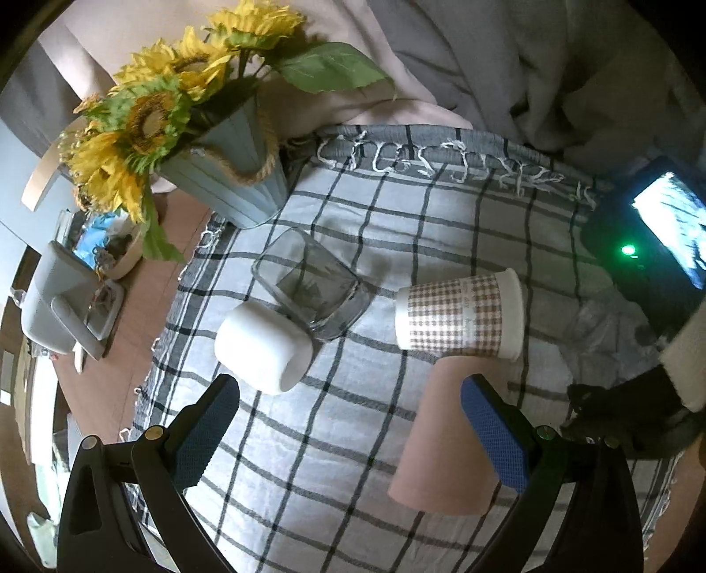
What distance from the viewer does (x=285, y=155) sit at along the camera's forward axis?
336mm

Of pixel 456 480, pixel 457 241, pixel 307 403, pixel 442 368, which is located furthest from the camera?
pixel 457 241

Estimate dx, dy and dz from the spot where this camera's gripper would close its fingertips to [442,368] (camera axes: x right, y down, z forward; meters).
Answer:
(0.064, 0.013, 0.046)

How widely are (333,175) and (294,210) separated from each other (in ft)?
0.240

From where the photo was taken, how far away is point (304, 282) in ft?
0.733

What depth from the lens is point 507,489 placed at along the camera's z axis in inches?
6.26

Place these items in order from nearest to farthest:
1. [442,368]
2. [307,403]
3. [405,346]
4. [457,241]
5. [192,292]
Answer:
[442,368] < [405,346] < [307,403] < [457,241] < [192,292]

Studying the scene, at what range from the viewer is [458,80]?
9.15 inches

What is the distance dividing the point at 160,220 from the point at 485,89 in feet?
1.873

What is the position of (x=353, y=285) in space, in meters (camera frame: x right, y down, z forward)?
(0.003, -0.011, 0.212)

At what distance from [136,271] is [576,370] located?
2.137ft

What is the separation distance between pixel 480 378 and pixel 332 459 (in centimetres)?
16.6

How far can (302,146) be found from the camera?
1.097ft

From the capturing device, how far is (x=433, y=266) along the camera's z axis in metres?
0.252

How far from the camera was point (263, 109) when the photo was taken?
0.212m

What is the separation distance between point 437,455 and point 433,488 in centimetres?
2.1

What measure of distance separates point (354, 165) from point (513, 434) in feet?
1.121

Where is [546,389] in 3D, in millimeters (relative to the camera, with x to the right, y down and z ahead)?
(174, 80, 185)

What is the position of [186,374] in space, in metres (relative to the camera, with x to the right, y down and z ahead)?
(-0.191, 0.088, 0.267)

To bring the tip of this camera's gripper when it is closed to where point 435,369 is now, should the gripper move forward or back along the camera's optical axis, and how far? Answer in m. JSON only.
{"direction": "forward", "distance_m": 0.054}

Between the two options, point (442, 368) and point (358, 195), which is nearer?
point (442, 368)

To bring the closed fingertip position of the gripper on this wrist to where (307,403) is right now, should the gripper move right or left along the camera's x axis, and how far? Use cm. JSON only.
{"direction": "left", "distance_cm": 3.8}

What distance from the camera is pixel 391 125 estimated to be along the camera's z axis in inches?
11.26

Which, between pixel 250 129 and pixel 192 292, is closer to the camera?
pixel 250 129

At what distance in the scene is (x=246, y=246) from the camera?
0.322 m

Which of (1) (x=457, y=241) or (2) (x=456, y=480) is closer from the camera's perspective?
(2) (x=456, y=480)

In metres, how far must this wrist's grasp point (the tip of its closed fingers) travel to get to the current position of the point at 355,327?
0.119
